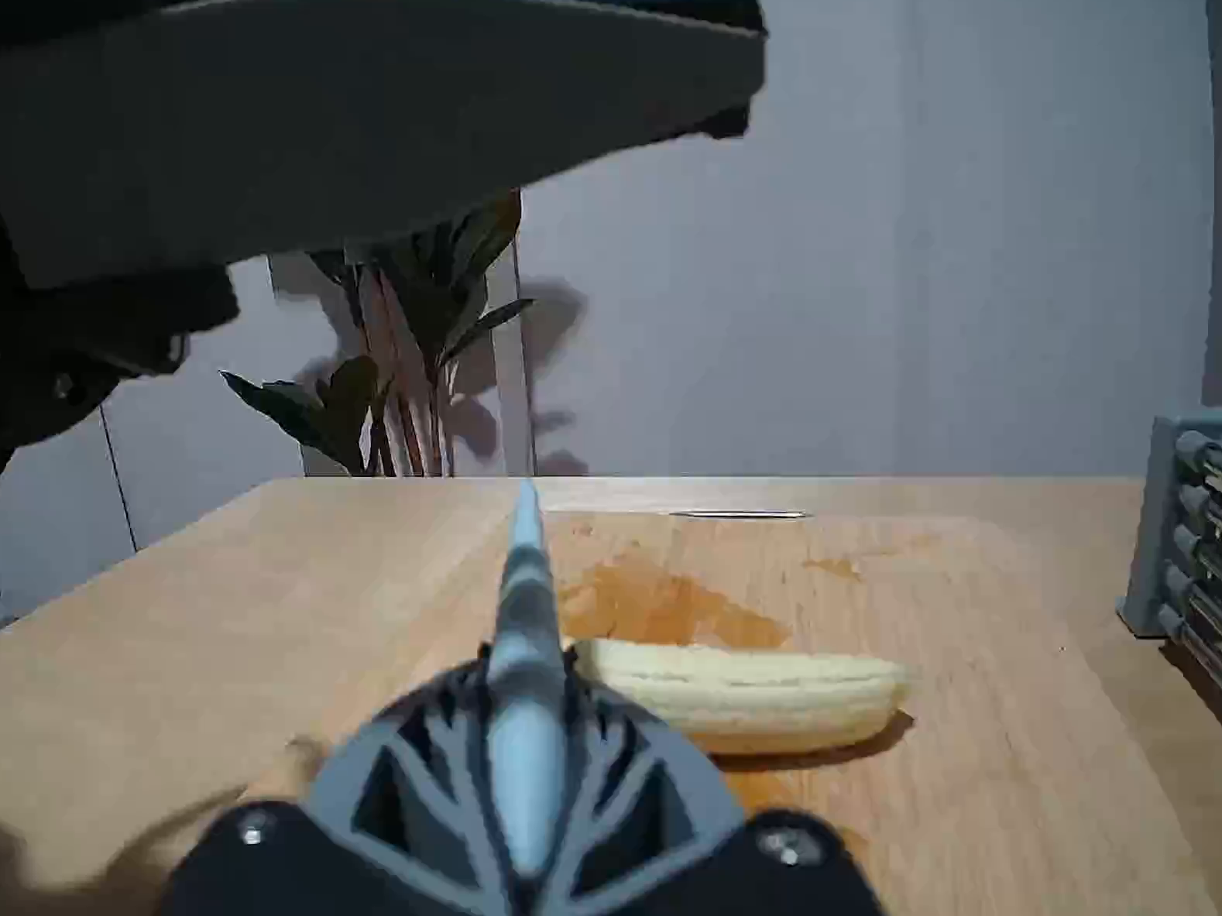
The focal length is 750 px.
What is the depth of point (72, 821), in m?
0.234
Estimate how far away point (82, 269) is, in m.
0.079
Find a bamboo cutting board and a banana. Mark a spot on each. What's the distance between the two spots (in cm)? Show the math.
Bamboo cutting board: at (1010, 827), depth ≈ 17.4 cm
Banana: at (736, 698), depth ≈ 20.3 cm
Offset across the image ≈ 7.1 cm
Depth offset = 20.3 - 17.4 = 2.9 cm
Distance = √(offset across the image² + depth offset²) = √(7.1² + 2.9²) = 7.7 cm
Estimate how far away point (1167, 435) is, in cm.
24.7
